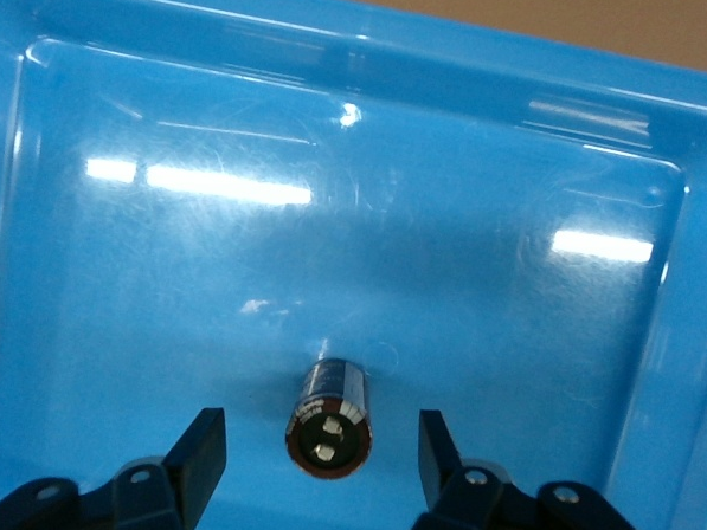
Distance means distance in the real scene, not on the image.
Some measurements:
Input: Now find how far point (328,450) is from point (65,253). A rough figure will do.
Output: 142 millimetres
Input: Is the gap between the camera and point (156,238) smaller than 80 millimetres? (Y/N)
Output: N
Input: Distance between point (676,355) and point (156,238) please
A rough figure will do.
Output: 226 millimetres
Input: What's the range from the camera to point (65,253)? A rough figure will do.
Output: 197 millimetres
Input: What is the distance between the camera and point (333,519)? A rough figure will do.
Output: 210 millimetres
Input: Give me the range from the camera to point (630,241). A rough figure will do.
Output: 198 millimetres
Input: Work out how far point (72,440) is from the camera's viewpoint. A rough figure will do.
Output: 206 millimetres
